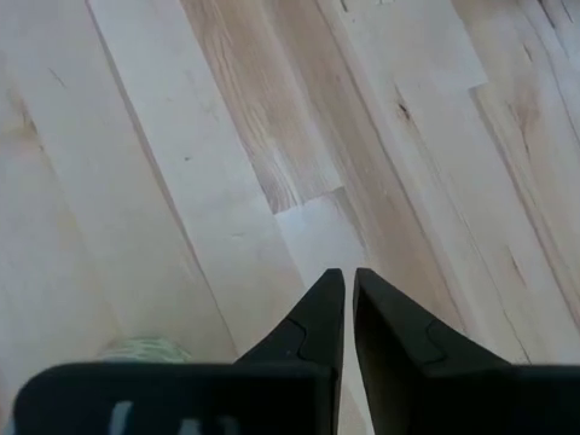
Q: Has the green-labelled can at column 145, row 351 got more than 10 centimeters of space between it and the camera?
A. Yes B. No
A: A
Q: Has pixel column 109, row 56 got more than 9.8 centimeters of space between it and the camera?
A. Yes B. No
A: A
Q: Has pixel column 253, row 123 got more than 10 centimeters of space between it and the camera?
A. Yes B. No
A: A
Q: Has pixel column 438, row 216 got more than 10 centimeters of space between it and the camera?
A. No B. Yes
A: B
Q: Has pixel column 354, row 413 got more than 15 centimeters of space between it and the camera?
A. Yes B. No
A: A
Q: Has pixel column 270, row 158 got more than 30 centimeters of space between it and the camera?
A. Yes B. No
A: B
